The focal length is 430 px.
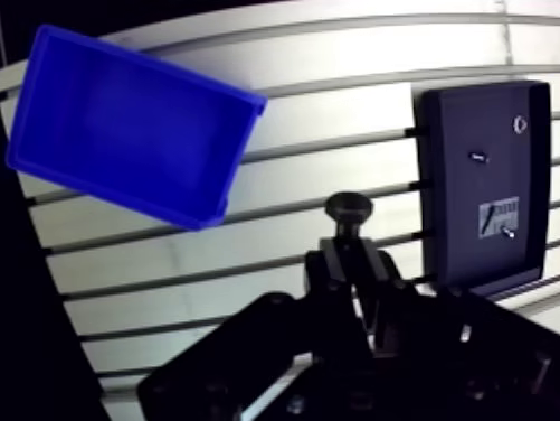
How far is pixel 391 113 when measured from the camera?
0.357 metres

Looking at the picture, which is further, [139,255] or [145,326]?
[145,326]

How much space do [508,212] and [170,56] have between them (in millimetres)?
352

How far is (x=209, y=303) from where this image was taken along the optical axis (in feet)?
1.301

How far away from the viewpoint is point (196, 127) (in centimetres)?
34.2

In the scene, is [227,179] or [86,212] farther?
[86,212]

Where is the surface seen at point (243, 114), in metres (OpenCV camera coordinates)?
(-0.028, -0.073, 0.320)

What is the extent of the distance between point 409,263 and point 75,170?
31.1cm

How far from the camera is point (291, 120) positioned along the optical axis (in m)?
0.351

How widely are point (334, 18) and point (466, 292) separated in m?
0.269

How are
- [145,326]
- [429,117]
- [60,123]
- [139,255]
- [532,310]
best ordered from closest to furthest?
[60,123] → [429,117] → [139,255] → [145,326] → [532,310]

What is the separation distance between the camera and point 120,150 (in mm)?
341

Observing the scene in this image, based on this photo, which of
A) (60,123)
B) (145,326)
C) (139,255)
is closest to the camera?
(60,123)

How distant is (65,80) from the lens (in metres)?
0.300

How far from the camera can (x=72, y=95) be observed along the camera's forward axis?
0.319 m

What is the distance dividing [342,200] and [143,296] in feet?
0.923

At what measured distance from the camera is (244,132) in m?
0.318

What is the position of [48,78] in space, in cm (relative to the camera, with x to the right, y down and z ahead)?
(-16.8, -9.6, 26.9)

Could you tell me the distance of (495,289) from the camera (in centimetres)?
40.1

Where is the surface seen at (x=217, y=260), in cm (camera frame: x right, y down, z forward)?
(-5.6, 4.5, 38.3)

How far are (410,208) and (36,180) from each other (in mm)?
345

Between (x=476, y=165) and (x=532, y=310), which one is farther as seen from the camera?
(x=532, y=310)

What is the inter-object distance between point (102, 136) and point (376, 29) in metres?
0.247
